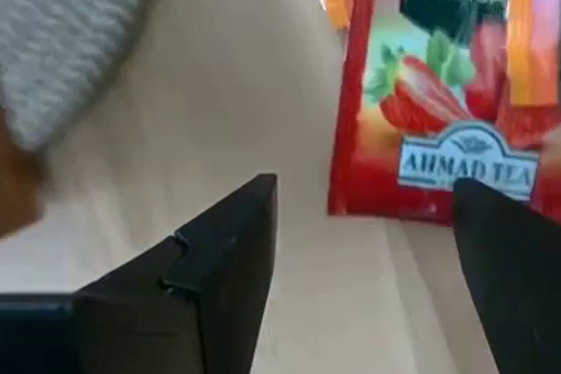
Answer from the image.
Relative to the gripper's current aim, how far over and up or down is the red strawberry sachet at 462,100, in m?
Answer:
0.021 meters right and 0.021 meters up
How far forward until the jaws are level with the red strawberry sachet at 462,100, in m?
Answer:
0.011 meters
